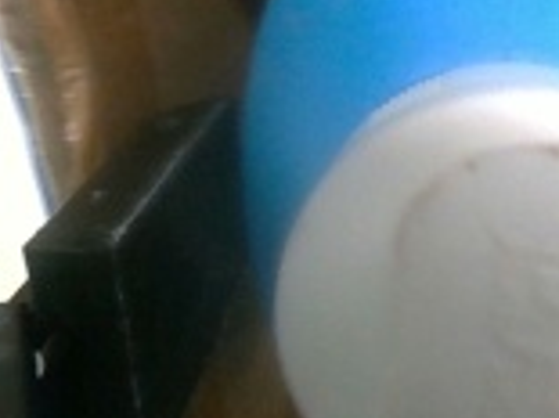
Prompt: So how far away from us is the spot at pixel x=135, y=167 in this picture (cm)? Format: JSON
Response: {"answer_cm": 7.9}

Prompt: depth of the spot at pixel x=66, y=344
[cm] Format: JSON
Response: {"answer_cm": 7.2}

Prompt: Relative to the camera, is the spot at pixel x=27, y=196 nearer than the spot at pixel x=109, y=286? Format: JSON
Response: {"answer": false}

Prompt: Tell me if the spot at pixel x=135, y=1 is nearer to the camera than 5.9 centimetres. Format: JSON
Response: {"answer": false}

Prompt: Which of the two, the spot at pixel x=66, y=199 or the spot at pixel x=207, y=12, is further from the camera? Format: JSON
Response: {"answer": "spot at pixel x=207, y=12"}

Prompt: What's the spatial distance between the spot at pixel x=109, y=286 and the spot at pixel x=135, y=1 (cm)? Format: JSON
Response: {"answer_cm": 4.7}

